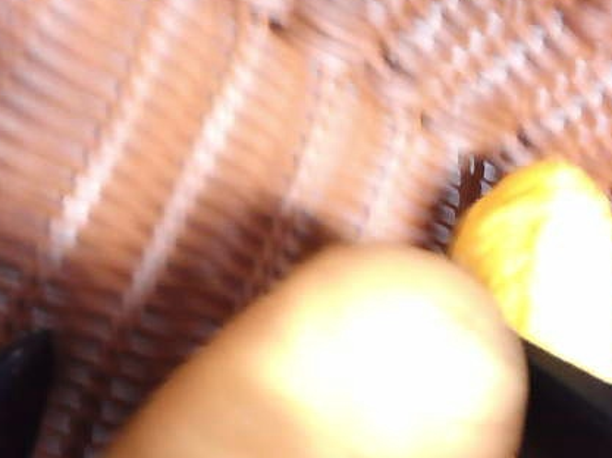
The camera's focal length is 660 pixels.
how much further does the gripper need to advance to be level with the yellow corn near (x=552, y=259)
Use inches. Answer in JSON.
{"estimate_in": 0.4}
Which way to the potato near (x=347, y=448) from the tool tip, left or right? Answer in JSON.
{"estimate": "right"}
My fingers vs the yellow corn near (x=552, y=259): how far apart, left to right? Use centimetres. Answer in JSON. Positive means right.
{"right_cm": 5.8}
